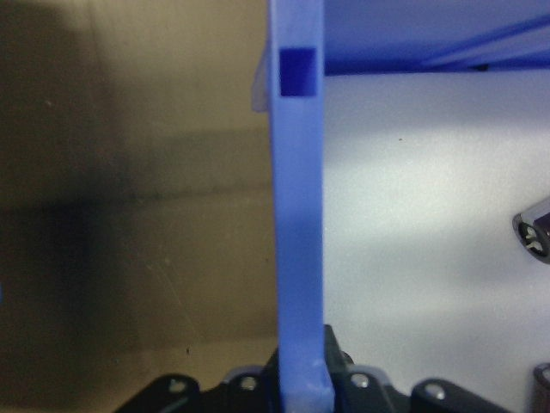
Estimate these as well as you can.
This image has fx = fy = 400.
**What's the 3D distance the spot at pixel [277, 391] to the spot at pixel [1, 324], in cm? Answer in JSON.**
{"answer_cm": 26.4}

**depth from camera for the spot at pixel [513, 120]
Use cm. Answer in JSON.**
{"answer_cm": 24.0}

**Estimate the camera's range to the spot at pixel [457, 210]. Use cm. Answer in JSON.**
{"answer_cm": 24.8}

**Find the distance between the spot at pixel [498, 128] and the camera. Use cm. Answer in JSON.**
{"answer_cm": 24.0}

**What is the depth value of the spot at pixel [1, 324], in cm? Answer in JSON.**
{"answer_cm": 28.2}

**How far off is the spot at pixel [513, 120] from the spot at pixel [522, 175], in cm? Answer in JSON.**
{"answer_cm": 3.5}

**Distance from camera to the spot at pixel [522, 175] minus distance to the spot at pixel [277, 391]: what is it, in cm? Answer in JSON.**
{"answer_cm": 13.5}

